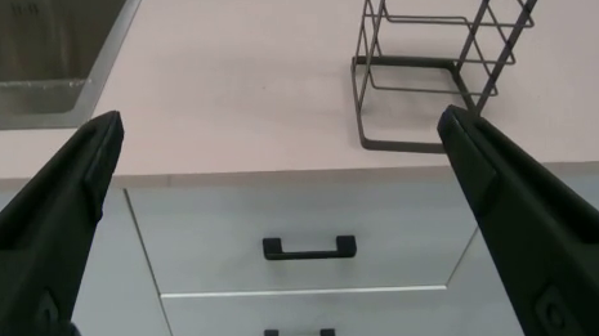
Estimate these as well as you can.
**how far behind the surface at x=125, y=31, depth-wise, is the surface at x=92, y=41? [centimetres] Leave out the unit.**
17.0

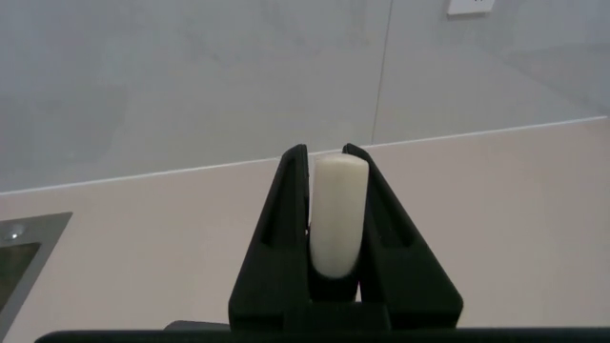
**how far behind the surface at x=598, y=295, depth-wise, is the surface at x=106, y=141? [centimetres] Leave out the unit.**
16.2

